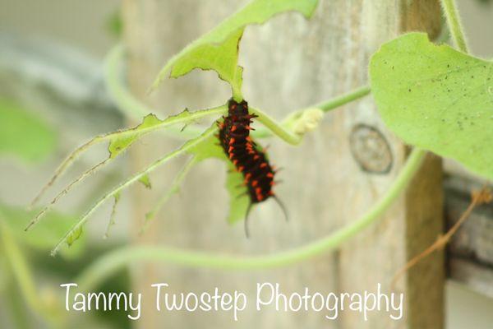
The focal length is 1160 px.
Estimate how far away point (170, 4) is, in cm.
45.5
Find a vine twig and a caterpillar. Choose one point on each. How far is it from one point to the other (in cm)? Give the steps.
Vine twig: at (248, 261), depth ≈ 41.8 cm
Caterpillar: at (247, 155), depth ≈ 32.4 cm
Gap in the image plane ≈ 3.8 cm
Depth gap = 41.8 - 32.4 = 9.4 cm
Straight-line distance = √(gap in the image plane² + depth gap²) = √(3.8² + 9.4²) = 10.1 cm
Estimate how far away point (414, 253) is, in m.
0.382
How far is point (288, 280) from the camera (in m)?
0.440
